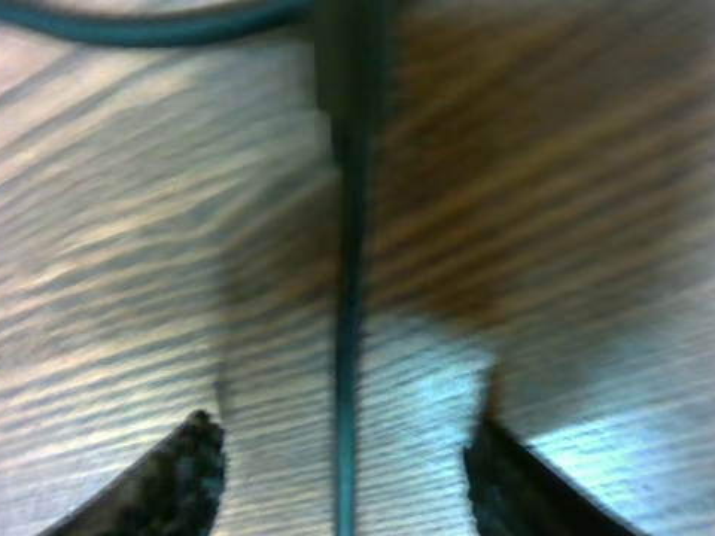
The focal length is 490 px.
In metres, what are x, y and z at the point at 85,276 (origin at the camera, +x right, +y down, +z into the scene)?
(-0.053, 0.002, 0.094)

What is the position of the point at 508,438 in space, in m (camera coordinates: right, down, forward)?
(0.026, 0.029, 0.083)

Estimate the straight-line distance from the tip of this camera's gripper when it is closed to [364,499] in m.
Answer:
0.02

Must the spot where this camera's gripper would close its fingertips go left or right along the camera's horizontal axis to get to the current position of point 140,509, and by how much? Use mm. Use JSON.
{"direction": "left", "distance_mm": 27}

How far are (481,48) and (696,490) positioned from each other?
0.09m

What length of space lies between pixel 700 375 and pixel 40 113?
0.396 feet

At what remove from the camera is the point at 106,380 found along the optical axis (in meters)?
0.10

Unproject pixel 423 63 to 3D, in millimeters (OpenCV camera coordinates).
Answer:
(9, -29, 68)

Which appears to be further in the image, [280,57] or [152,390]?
[152,390]

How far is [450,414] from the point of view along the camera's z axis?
94 millimetres

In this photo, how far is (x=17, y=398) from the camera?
0.11 meters

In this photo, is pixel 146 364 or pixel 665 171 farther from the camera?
pixel 146 364

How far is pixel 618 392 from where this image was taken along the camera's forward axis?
86 mm

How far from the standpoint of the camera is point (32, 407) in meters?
0.11

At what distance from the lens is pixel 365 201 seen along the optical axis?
7.8 cm

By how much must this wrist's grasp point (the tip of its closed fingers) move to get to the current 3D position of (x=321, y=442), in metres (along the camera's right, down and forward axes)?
(-0.008, 0.003, 0.008)

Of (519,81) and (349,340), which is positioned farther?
(349,340)

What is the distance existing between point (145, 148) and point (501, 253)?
0.201 feet

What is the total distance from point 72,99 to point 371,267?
57 millimetres

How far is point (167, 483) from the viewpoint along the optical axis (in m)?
0.07

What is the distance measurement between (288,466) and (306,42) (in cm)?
8.6

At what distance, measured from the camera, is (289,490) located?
11.1 cm

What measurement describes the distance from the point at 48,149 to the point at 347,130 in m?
0.05

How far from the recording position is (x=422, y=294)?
84 mm

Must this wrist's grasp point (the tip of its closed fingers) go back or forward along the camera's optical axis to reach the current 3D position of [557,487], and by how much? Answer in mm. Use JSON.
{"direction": "back", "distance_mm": 29}
